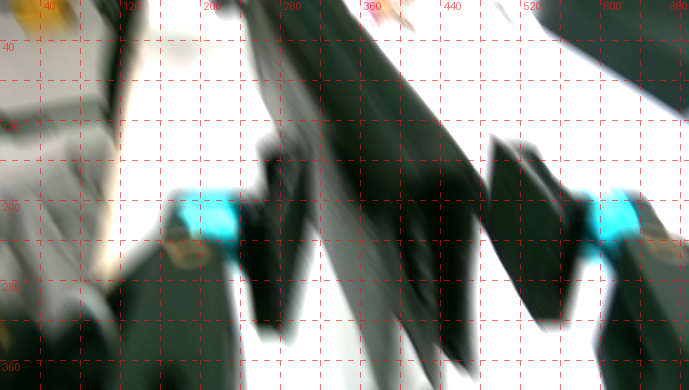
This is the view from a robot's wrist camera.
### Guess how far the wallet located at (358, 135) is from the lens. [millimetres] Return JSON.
{"answer_mm": 95}

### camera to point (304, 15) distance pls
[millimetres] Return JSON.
{"answer_mm": 137}

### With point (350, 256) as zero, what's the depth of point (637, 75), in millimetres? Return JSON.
{"answer_mm": 120}

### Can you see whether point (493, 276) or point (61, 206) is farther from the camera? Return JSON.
{"answer": "point (61, 206)"}

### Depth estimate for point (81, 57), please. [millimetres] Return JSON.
{"answer_mm": 1816}

